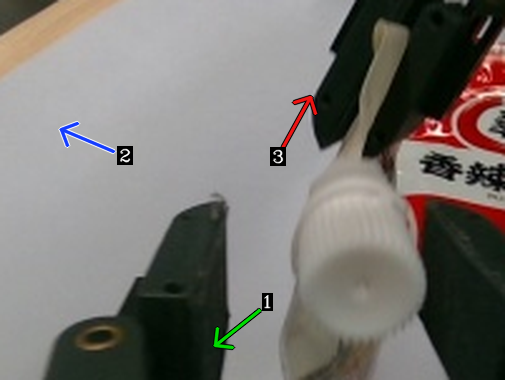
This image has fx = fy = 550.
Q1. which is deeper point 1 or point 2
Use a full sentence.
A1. Of point 1 and point 2, the camera is farther from point 2.

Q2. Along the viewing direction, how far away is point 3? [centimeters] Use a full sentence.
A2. The range from the camera to point 3 is 39.6 centimetres.

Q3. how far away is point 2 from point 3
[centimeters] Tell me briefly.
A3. Straight-line distance, point 3 to point 2: 17.8 centimetres.

